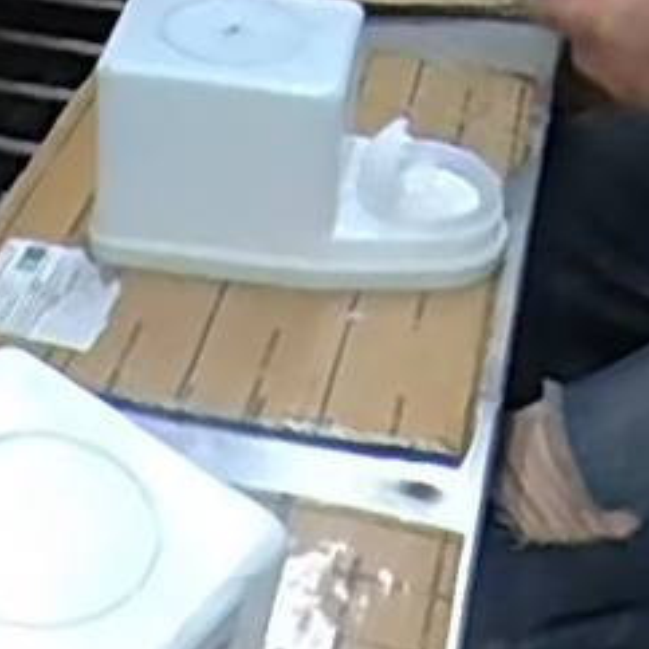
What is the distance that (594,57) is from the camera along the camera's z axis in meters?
0.701

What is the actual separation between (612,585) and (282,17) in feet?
1.195

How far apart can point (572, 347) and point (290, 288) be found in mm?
453

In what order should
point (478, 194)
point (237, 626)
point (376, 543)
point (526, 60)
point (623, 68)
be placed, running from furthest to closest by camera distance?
point (526, 60) > point (478, 194) > point (623, 68) > point (376, 543) > point (237, 626)

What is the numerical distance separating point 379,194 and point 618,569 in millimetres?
261

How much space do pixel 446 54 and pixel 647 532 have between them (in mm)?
308

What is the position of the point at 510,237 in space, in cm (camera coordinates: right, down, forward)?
(9.3, -4.4, 78.8)

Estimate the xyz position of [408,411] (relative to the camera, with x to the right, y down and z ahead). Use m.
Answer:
(0.035, 0.036, 0.666)

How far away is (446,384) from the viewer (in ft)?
2.251

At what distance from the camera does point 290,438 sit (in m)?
0.651

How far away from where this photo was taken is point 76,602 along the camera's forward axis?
1.336 feet

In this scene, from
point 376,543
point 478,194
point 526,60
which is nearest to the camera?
point 376,543

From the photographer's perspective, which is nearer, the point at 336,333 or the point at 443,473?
the point at 443,473

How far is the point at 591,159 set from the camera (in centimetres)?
103.4

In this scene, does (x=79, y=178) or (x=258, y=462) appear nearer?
(x=258, y=462)

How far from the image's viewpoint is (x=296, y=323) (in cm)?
71.9

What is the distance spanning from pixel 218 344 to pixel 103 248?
83 mm

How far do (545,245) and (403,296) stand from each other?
392mm

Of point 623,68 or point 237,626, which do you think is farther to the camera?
point 623,68

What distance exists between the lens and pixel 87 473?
0.438 m

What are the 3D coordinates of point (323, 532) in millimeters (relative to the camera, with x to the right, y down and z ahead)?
(-1, 78, 598)

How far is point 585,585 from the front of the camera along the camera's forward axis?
0.875m

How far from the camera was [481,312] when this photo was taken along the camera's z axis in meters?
0.747
